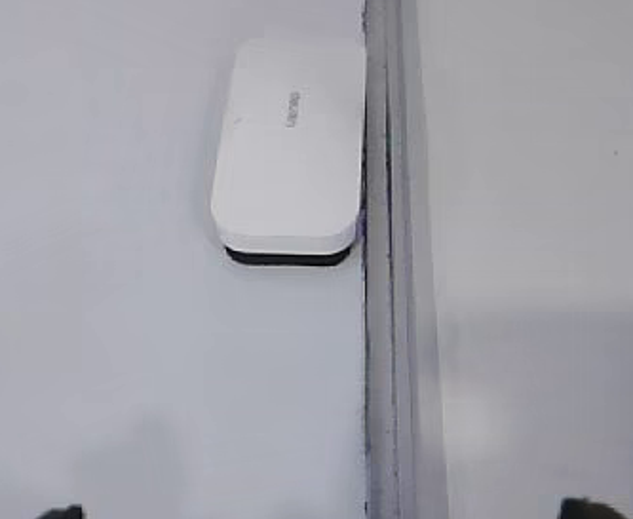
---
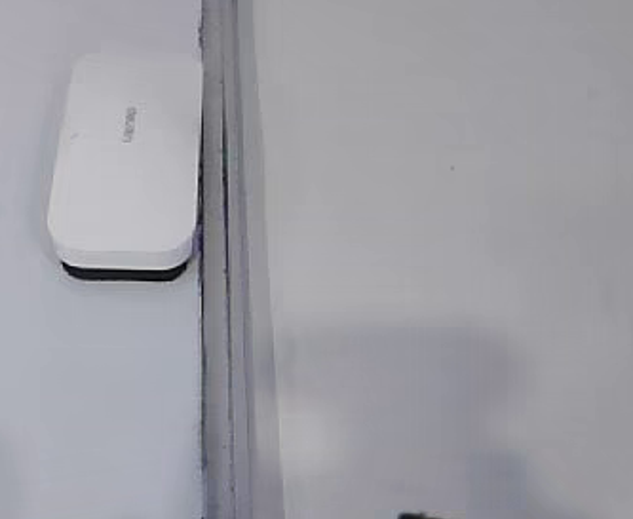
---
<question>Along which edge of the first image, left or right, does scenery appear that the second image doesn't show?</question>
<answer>Left.</answer>
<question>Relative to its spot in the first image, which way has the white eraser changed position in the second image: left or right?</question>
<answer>Left.</answer>
